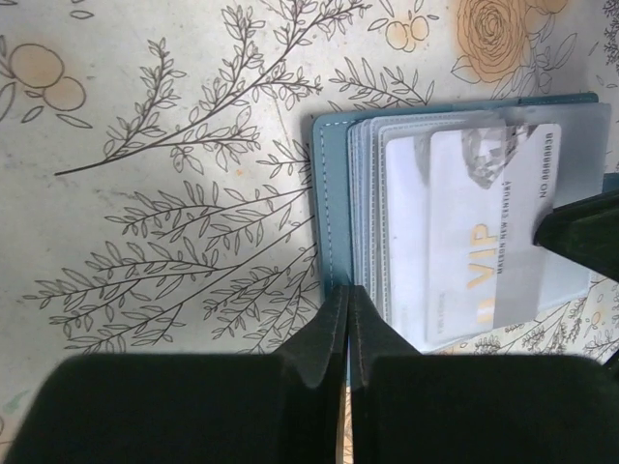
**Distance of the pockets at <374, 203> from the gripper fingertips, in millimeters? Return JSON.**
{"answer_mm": 32}

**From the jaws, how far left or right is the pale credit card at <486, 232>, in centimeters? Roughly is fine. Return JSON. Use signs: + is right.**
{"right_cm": 5}

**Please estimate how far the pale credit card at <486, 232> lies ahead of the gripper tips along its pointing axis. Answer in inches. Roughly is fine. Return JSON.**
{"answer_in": 1}

